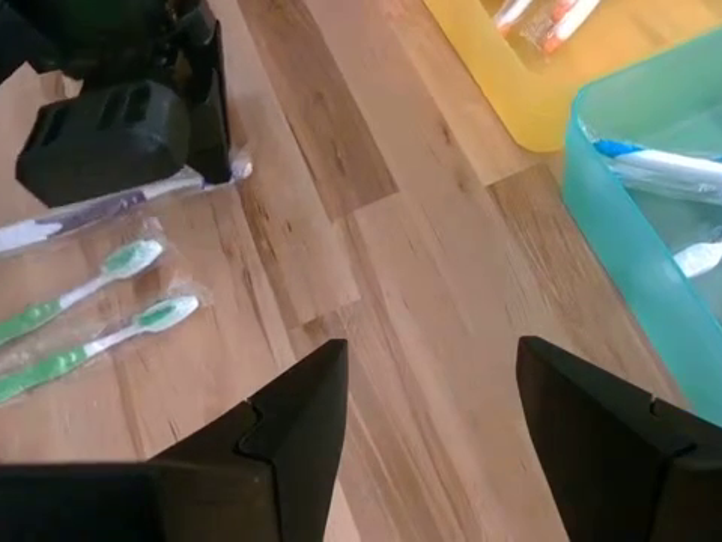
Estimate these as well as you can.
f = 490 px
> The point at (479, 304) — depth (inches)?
9.8
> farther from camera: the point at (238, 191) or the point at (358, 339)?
point at (238, 191)
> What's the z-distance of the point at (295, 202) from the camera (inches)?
11.3
